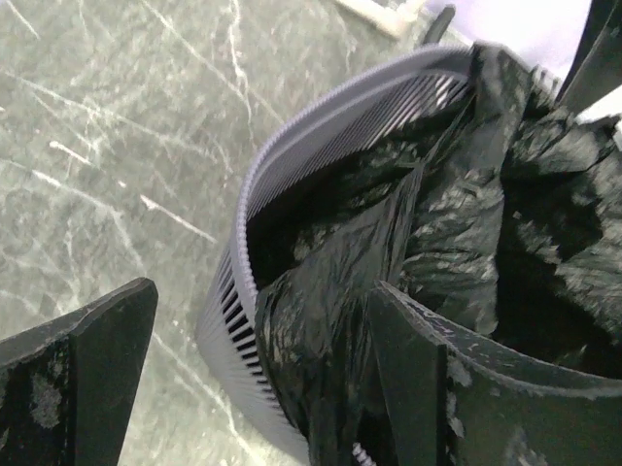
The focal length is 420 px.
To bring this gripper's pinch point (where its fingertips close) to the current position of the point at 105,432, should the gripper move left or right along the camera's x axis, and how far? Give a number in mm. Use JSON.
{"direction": "left", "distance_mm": 34}

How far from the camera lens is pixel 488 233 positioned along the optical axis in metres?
0.20

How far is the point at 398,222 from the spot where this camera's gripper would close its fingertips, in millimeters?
70

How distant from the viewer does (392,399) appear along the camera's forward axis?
0.388ft

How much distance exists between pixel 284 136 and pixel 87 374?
140 millimetres

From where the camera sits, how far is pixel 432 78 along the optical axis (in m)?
0.28

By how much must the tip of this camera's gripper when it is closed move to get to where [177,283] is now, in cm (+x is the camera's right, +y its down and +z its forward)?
(-12.6, 3.6, 29.2)

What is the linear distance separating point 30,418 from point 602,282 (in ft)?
1.02

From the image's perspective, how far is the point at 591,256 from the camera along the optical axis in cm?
28.3

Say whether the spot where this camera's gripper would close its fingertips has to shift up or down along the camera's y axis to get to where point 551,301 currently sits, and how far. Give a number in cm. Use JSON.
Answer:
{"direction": "down", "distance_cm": 2.8}

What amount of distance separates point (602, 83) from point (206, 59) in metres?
0.44

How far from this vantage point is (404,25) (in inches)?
27.73

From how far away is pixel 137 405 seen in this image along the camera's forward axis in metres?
0.39

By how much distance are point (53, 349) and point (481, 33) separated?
92.2cm

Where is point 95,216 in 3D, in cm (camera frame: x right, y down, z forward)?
(-23.1, -1.8, 43.1)

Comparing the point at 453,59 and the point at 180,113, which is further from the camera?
the point at 180,113

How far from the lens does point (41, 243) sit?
401 millimetres

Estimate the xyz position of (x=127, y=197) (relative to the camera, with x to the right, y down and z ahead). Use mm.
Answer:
(-204, -39, 451)

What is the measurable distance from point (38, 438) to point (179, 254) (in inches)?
15.42

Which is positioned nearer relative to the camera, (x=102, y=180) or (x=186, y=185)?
(x=102, y=180)

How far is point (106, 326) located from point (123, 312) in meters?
0.01

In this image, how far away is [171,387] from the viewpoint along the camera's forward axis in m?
0.40

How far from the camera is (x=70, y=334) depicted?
0.09 m

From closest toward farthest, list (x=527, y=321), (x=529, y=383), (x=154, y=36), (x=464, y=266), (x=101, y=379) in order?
1. (x=529, y=383)
2. (x=101, y=379)
3. (x=464, y=266)
4. (x=527, y=321)
5. (x=154, y=36)

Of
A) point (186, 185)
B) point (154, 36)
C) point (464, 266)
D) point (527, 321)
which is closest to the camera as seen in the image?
point (464, 266)

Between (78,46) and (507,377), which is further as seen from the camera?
(78,46)

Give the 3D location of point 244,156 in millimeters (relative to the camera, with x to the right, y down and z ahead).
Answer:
(-85, -96, 527)
